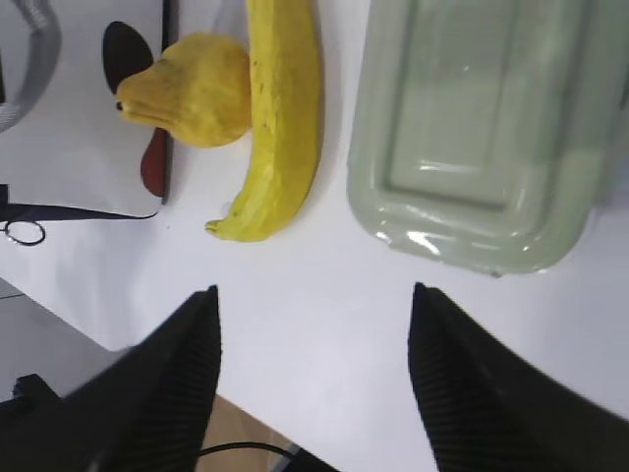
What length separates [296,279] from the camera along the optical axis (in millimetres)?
326

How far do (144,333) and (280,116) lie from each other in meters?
0.275

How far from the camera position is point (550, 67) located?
0.544ft

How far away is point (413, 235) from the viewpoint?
20.2 centimetres

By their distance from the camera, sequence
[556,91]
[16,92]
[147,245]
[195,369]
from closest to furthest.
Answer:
1. [195,369]
2. [556,91]
3. [16,92]
4. [147,245]

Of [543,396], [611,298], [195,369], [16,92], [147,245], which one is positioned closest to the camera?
[543,396]

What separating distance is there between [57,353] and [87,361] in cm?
9.3

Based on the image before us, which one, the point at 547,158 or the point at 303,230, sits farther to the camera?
the point at 303,230

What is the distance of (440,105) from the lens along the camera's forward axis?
0.630 ft

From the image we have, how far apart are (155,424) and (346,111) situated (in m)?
0.242

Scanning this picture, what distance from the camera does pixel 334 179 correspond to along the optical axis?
0.302m

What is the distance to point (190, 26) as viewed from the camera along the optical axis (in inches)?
15.35

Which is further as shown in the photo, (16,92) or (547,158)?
(16,92)

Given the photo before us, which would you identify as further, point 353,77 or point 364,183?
point 353,77

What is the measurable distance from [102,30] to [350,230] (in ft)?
0.752

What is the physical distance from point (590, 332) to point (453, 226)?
0.284ft

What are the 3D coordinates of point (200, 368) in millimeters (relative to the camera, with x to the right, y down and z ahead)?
(-25, 31, 102)

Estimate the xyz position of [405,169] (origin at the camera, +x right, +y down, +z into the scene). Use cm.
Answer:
(3.7, -2.0, 20.3)

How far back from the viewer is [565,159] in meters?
0.166

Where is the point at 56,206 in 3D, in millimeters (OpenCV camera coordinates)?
(-192, -9, 359)

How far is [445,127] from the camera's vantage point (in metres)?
0.191

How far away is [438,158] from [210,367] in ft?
0.409

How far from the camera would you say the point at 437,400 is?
0.324 ft
